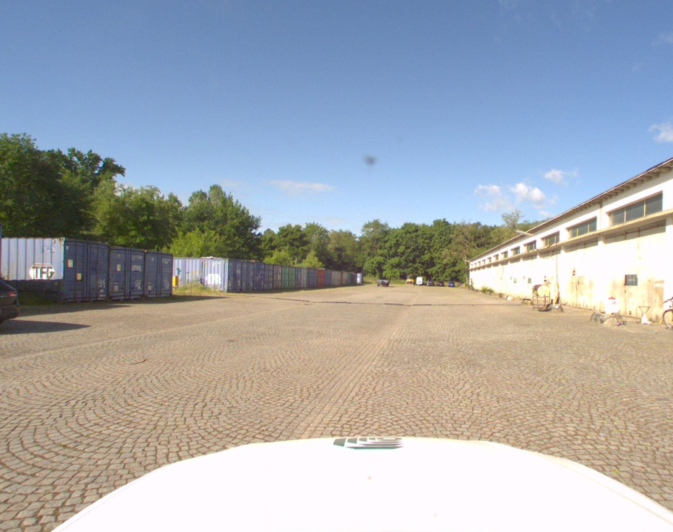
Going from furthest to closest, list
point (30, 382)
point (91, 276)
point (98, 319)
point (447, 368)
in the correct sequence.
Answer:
1. point (91, 276)
2. point (98, 319)
3. point (447, 368)
4. point (30, 382)

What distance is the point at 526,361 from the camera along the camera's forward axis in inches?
294

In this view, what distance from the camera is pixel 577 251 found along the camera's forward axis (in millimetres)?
23540

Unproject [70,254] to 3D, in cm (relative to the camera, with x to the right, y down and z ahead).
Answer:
(-1099, -43, 1818)

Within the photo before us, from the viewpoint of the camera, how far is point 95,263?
63.8 feet

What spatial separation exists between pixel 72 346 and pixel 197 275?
24379mm

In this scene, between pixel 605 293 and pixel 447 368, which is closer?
pixel 447 368

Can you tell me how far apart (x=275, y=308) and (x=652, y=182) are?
1675 centimetres

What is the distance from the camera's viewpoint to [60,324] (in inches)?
462

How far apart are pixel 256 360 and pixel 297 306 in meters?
14.8

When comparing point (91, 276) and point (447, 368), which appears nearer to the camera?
point (447, 368)

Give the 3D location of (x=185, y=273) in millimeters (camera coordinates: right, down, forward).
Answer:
(-11428, 646, 32811)

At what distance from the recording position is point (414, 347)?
30.7ft

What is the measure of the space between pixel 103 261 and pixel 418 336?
15.6m

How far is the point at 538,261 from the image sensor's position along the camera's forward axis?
31440 mm

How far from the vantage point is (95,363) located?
704 cm

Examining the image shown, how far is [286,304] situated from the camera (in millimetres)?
23599

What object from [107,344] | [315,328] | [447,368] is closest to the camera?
[447,368]

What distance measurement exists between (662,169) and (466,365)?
12.6 metres

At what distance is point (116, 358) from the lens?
7252mm

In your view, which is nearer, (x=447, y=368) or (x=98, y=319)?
(x=447, y=368)

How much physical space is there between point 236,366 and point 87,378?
2016mm

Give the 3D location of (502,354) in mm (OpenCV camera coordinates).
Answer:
(3412, 1780, 8303)
